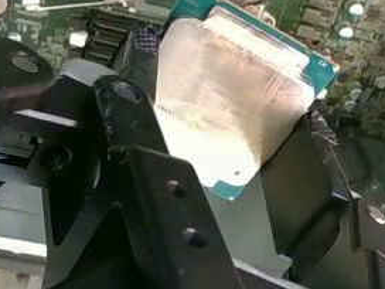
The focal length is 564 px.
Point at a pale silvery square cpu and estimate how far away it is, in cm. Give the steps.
Pixel: (222, 102)
Opposite edges: (157, 56), (286, 134)
Size in the image = sqrt((286 - 157)**2 + (134 - 56)**2) = 151 px
Physical size ~ 4.1 cm
Depth = focal length * physical size / size in the image = 564 * 4.1 / 151 = 15.3 cm
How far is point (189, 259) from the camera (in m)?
0.07
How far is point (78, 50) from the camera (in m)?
0.33
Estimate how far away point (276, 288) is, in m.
0.09
